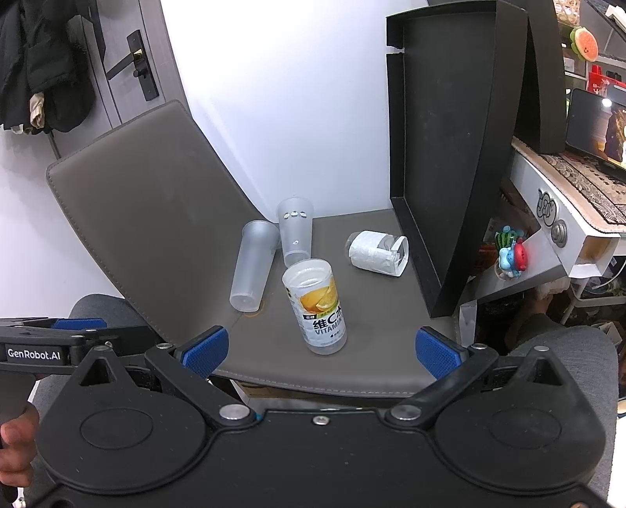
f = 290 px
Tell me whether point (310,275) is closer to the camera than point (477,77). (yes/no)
No
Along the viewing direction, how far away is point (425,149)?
~0.405 m
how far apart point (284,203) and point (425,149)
~0.332 m
